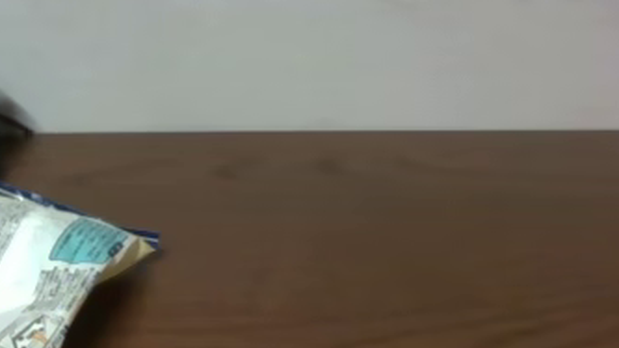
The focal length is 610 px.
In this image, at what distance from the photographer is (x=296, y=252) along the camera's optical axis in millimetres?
427

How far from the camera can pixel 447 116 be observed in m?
0.634

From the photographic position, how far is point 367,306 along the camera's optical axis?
1.241 feet

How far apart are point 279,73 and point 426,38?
0.462ft

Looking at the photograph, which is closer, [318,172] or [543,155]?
[318,172]

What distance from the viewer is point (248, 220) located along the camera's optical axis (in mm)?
460

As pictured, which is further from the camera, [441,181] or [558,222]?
[441,181]

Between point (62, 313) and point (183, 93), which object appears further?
point (183, 93)

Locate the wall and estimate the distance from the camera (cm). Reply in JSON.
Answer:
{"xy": [290, 4], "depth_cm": 56.6}

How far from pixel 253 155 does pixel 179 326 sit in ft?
0.794

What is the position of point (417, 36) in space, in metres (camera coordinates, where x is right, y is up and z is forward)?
(0.098, 0.127, 0.595)

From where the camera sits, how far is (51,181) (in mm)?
499

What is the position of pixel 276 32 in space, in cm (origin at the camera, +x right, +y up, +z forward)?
(-3.3, 13.1, 57.5)

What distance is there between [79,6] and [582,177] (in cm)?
47.1

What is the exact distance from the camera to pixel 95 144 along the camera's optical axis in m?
0.573

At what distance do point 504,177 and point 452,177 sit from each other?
45mm

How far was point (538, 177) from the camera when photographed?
1.812 feet

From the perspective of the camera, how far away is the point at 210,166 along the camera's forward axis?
53.9cm
